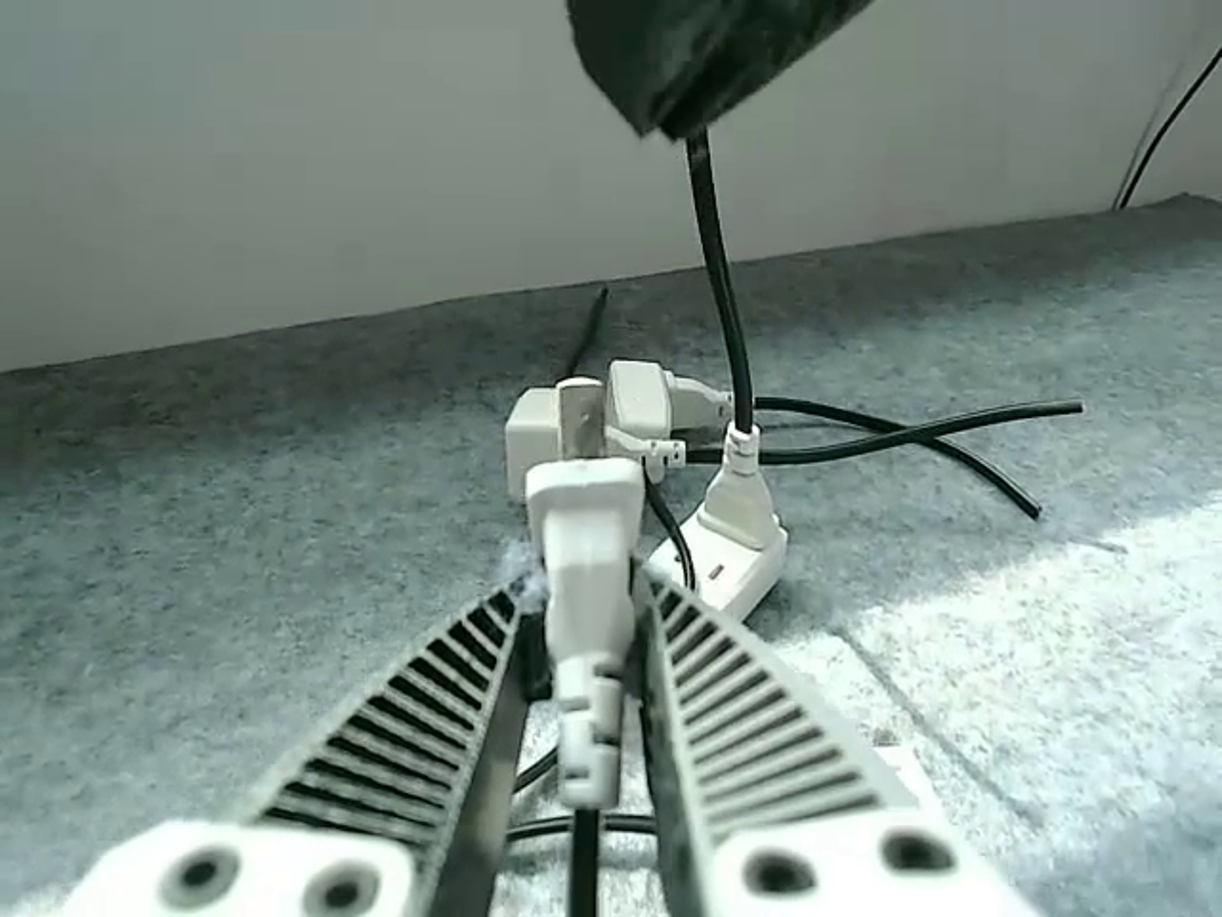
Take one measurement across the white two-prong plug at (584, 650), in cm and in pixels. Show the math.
Actual span ≈ 6.1 cm
Edges: (584, 381), (584, 807)
Span in the image = 807 - 381 = 426 px
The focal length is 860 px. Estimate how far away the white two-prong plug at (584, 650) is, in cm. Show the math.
Distance = focal length · actual span / span in the image = 860 · 6.1 / 426 = 12.3 cm
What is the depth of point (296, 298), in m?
0.41
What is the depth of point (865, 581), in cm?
27.9
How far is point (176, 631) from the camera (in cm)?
25.3
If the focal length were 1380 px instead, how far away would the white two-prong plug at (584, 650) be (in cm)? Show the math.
Distance = focal length · actual span / span in the image = 1380 · 6.1 / 426 = 19.8 cm
